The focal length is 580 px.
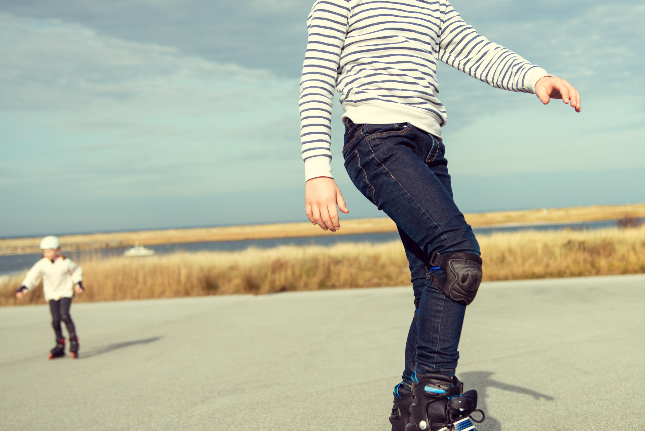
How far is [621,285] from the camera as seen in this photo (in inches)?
368

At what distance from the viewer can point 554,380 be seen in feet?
12.1

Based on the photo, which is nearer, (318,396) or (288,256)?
(318,396)

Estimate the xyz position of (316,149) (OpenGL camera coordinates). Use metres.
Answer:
(-0.02, 0.22, -1.94)

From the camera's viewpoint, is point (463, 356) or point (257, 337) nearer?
point (463, 356)

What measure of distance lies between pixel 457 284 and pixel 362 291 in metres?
9.22

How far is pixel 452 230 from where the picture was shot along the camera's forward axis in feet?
6.10

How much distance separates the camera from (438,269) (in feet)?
6.18

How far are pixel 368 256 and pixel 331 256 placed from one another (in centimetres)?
106

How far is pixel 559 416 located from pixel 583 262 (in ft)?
39.1

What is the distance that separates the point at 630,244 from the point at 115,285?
13080 millimetres

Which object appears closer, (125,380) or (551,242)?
(125,380)

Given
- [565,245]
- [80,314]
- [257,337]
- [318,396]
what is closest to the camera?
[318,396]

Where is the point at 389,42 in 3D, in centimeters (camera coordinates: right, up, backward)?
(24, 63, -207)

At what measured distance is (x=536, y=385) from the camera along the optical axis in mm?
3586

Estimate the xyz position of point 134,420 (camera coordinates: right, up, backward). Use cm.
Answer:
(-111, -122, -351)

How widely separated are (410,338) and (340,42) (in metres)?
1.15

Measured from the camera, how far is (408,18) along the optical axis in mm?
2132

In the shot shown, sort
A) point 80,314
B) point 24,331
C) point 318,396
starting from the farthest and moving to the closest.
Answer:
point 80,314 → point 24,331 → point 318,396

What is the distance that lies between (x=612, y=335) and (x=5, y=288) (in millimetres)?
14519

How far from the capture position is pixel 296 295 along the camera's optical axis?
1111cm

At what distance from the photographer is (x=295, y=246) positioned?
19.9 meters

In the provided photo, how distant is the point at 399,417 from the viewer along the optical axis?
212cm
